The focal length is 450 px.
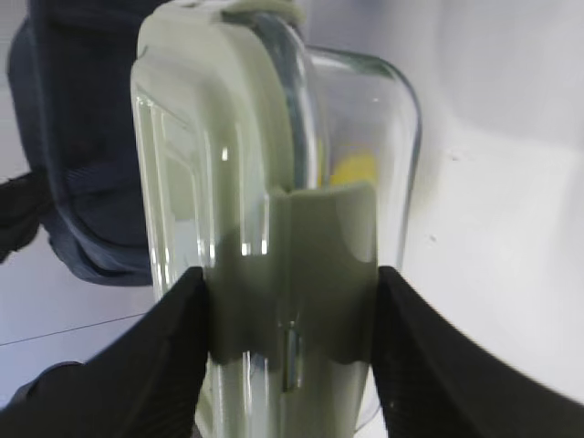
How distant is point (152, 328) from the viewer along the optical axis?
8.5cm

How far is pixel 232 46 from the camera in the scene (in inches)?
3.70

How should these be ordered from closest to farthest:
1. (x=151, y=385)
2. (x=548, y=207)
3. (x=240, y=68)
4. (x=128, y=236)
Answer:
(x=151, y=385) → (x=240, y=68) → (x=548, y=207) → (x=128, y=236)

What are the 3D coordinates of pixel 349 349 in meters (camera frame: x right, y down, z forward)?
(0.013, 0.035, 0.105)

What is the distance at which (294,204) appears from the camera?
0.088m

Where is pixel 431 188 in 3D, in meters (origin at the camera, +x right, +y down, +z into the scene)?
(0.086, -0.009, 0.283)

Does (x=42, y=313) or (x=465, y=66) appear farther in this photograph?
(x=42, y=313)

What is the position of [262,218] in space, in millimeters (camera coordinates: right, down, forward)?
(-6, 3, 91)

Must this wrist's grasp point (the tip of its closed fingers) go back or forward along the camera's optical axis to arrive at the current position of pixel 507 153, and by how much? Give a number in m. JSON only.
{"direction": "forward", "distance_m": 0.119}

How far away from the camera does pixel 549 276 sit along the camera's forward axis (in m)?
0.228

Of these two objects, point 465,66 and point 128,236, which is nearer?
point 465,66

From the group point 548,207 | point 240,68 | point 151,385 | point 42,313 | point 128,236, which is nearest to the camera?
point 151,385

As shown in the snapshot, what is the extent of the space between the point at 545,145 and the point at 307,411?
18.6cm

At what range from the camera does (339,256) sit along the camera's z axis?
0.315ft

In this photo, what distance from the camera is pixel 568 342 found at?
224 mm

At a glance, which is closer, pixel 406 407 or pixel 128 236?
pixel 406 407

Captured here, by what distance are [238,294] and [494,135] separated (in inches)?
7.74

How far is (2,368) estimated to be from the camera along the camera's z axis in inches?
46.58

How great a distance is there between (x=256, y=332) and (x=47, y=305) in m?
1.245

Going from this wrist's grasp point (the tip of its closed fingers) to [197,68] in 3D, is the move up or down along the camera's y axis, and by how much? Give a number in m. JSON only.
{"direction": "up", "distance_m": 0.057}

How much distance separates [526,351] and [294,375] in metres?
0.193

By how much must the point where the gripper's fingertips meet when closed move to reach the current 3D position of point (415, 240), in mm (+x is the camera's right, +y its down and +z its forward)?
(82, 0, 176)

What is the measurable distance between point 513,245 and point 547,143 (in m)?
0.056

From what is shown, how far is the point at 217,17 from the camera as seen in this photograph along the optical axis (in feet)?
0.330

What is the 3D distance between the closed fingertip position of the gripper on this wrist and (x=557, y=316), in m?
0.173

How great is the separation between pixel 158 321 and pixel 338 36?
301 millimetres

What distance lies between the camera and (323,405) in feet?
0.350
